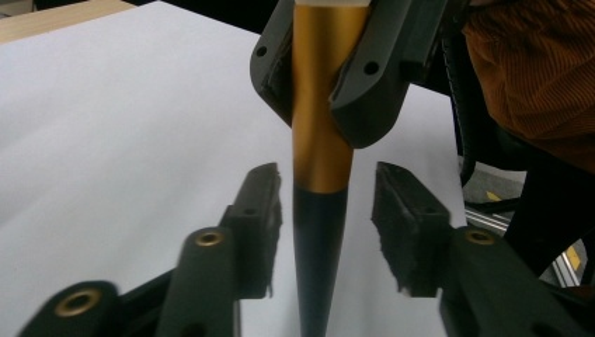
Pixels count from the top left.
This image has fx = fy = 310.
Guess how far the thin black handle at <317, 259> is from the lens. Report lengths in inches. About 4.2 in
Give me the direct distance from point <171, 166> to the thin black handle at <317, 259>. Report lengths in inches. About 6.9 in
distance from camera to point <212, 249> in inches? About 2.6 in
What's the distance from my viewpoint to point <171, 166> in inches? About 9.5 in
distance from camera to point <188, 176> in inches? About 9.4 in
